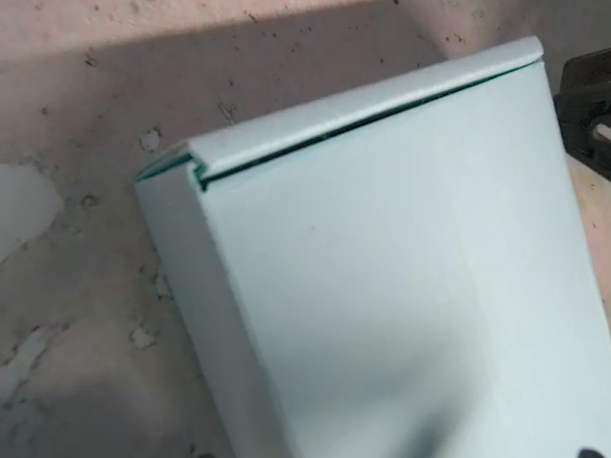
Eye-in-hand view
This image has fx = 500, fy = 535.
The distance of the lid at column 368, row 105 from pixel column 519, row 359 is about 7.1 centimetres.
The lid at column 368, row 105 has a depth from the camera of 9.7 centimetres.
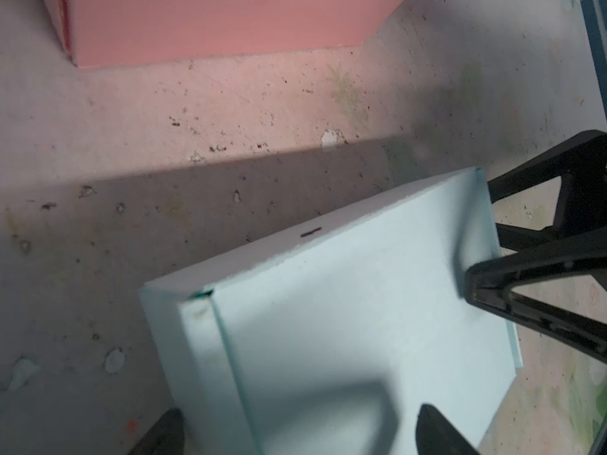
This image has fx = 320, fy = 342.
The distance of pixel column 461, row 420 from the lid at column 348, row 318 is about 7.6 centimetres.
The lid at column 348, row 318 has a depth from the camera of 9.4 centimetres.
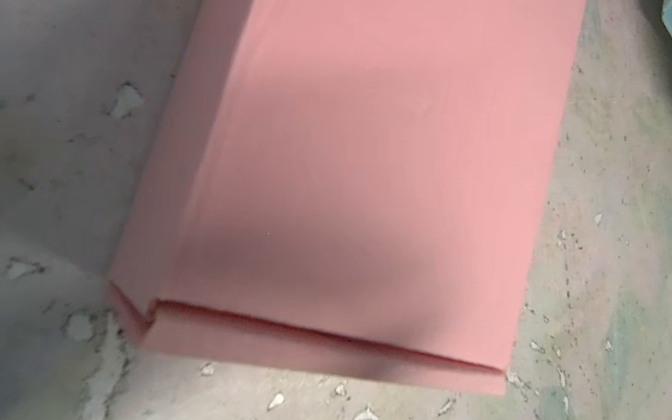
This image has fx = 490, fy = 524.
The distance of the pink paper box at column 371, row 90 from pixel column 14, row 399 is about 10.3 centimetres.
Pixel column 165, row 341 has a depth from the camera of 9.0 centimetres.
